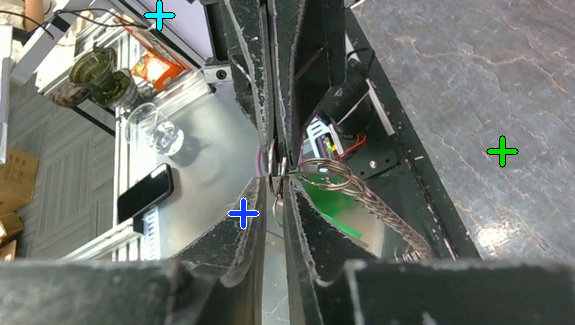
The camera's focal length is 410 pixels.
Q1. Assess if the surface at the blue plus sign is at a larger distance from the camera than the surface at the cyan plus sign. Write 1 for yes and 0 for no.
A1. 0

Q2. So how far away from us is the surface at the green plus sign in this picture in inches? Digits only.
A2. 20.4

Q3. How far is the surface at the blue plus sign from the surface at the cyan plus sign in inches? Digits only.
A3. 29.0

